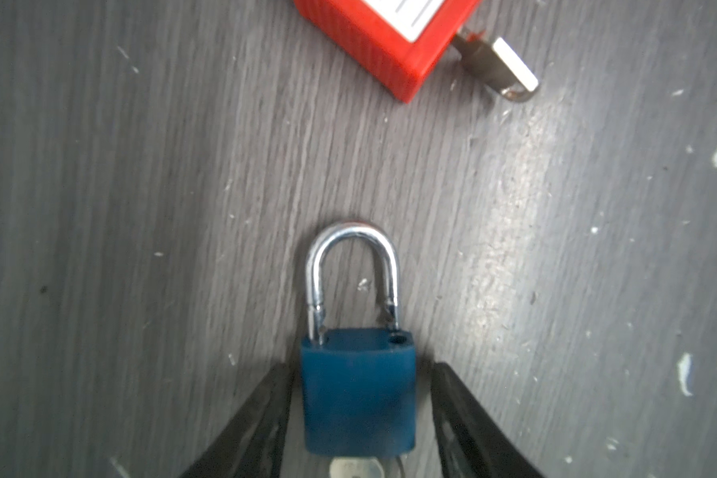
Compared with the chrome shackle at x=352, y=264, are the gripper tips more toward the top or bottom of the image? Bottom
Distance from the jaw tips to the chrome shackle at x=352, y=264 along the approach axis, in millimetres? 17 millimetres
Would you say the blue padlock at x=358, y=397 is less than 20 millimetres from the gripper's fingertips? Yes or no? Yes
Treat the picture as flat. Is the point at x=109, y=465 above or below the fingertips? Below
